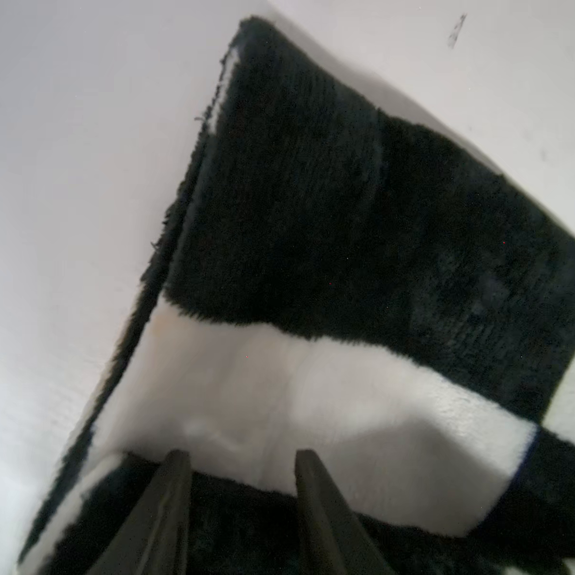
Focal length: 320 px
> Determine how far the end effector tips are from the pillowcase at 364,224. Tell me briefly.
My estimate: 76 millimetres.
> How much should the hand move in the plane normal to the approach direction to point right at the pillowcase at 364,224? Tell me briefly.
Move 36 millimetres to the right and 58 millimetres up.
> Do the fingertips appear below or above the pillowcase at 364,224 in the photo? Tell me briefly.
In the photo, the fingertips are below the pillowcase at 364,224.
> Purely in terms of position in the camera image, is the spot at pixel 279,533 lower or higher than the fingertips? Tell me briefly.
In the camera image, the spot at pixel 279,533 appears lower than the fingertips.
